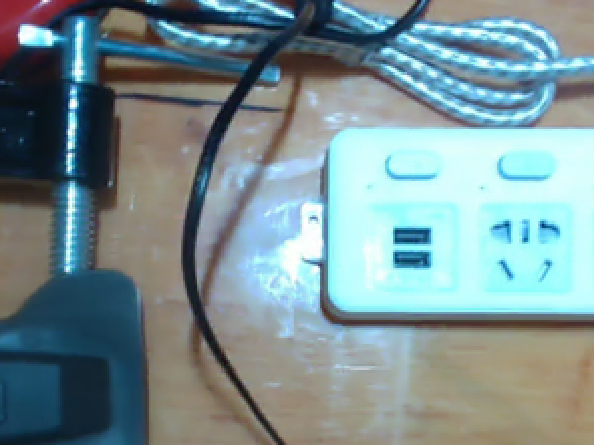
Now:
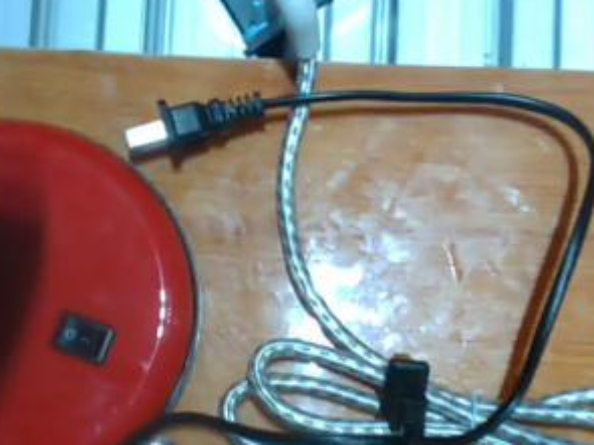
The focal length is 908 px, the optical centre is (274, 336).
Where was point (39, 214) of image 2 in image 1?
out of view
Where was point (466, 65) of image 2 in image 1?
out of view
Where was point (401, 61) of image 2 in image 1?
out of view
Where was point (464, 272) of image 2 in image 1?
out of view
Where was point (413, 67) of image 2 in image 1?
out of view
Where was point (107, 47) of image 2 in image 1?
out of view
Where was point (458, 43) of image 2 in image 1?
out of view
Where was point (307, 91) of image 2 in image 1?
out of view
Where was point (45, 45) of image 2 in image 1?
out of view
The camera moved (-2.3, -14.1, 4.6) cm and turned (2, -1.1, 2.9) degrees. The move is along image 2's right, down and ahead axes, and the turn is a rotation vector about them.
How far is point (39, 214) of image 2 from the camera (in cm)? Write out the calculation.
Match in image 1: out of view, so can't triangulate
Depth ≈ 32.8 cm
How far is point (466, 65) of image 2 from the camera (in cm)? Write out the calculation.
Match in image 1: out of view, so can't triangulate
Depth ≈ 36.1 cm
